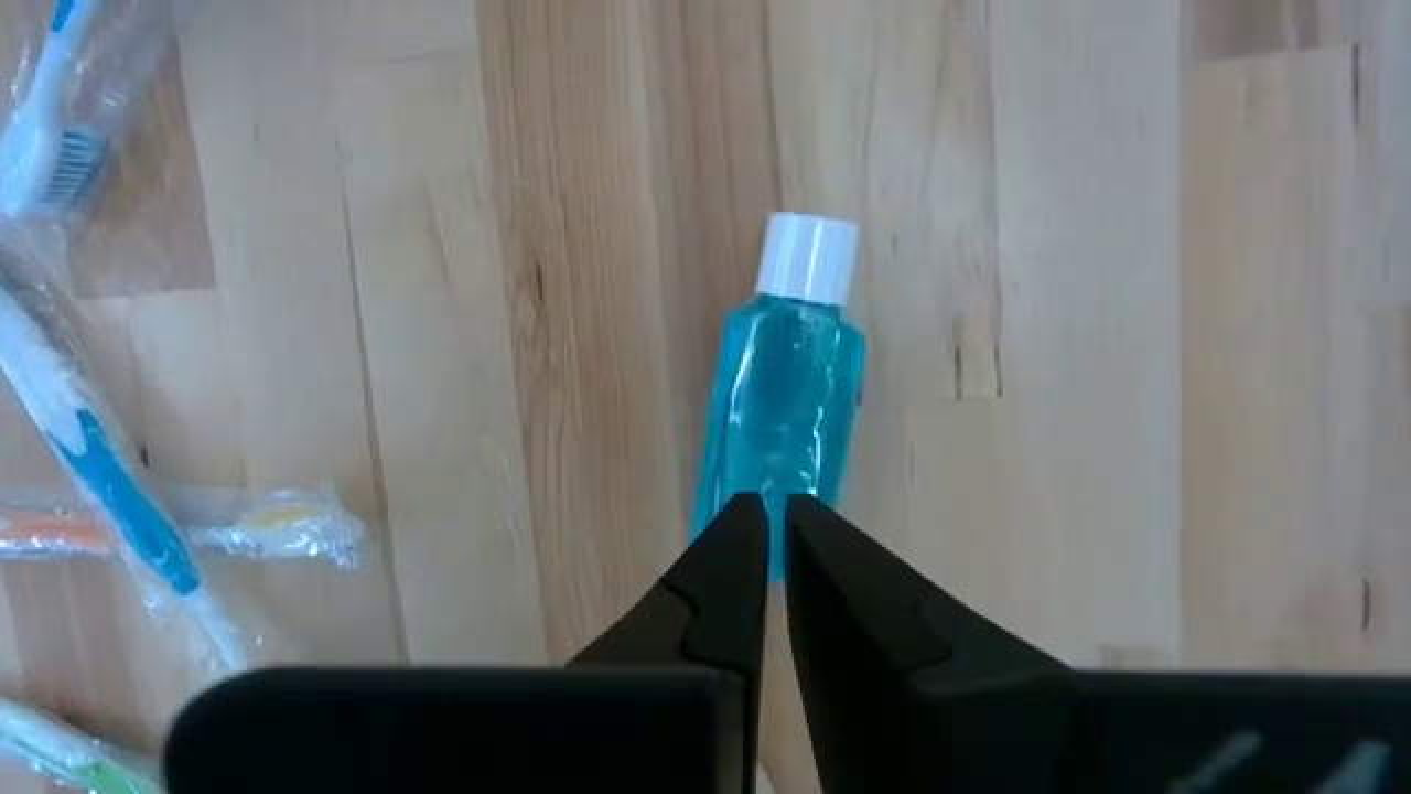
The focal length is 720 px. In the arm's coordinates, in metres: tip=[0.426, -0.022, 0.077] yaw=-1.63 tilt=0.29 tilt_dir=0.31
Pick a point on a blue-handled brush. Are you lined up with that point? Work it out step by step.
Blue-handled brush: at (51, 151)
Spot straight below the gripper: (778, 450)
Gap right in the image ≈ -0.195 m
Gap up in the image ≈ 0.078 m
Image right, in the arm's axes = (cos(yaw), sin(yaw)) = (cos(-1.63), sin(-1.63)) = (-0.059, -0.998)
Image up, in the arm's axes = (-sin(yaw), cos(yaw)) = (0.998, -0.059)
Move = gap right * image right + gap up * image up = -0.195 * (-0.059, -0.998) + 0.078 * (0.998, -0.059) = (0.089, 0.190) m
New position = tip + move = (0.426, -0.022) + (0.089, 0.190) = (0.515, 0.168) m
Length of the move = sqrt(0.089^2 + 0.190^2) = 0.210 m
Lined up (within 0.02 m)? 0.210 >= 0.02, so no
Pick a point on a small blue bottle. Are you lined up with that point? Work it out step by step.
Small blue bottle: at (785, 389)
Spot straight below the gripper: (778, 450)
Gap right in the image ≈ 0.002 m
Gap up in the image ≈ 0.015 m
Image right, in the arm's axes = (cos(yaw), sin(yaw)) = (cos(-1.63), sin(-1.63)) = (-0.059, -0.998)
Image up, in the arm's axes = (-sin(yaw), cos(yaw)) = (0.998, -0.059)
Move = gap right * image right + gap up * image up = 0.002 * (-0.059, -0.998) + 0.015 * (0.998, -0.059) = (0.015, -0.003) m
New position = tip + move = (0.426, -0.022) + (0.015, -0.003) = (0.441, -0.025) m
Length of the move = sqrt(0.015^2 + (-0.003)^2) = 0.015 m
Lined up (within 0.02 m)? 0.015 < 0.02, so yes
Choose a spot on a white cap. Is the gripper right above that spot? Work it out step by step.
White cap: at (810, 241)
Spot straight below the gripper: (778, 450)
Gap right in the image ≈ 0.007 m
Gap up in the image ≈ 0.050 m
Image right, in the arm's axes = (cos(yaw), sin(yaw)) = (cos(-1.63), sin(-1.63)) = (-0.059, -0.998)
Image up, in the arm's axes = (-sin(yaw), cos(yaw)) = (0.998, -0.059)
Move = gap right * image right + gap up * image up = 0.007 * (-0.059, -0.998) + 0.050 * (0.998, -0.059) = (0.049, -0.010) m
New position = tip + move = (0.426, -0.022) + (0.049, -0.010) = (0.475, -0.032) m
Length of the move = sqrt(0.049^2 + (-0.010)^2) = 0.050 m
Lined up (within 0.02 m)? 0.050 >= 0.02, so no
